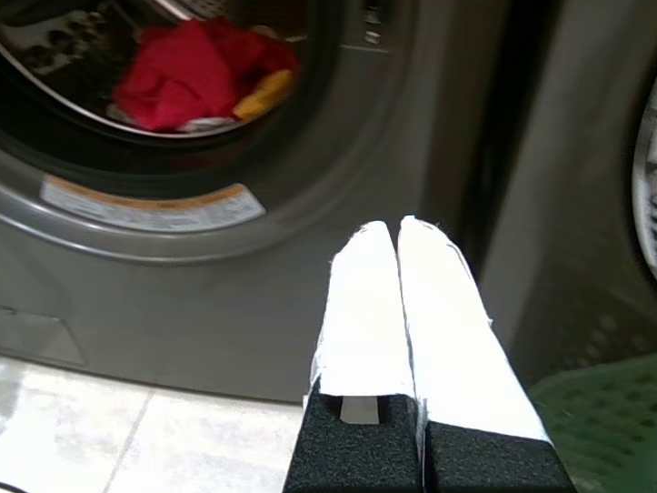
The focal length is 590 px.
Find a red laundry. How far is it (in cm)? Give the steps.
Pixel: (201, 64)
Edge pixels: (196, 20), (212, 116)
Size in pixels = √((212 − 196)² + (116 − 20)²) = 97 px
Physical size ≈ 10.1 cm
Depth = focal length × physical size ÷ size in pixels = 590 × 10.1 ÷ 97 = 61.4 cm
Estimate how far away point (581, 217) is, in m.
0.474
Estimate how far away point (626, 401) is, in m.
0.574
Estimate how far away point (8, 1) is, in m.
0.726
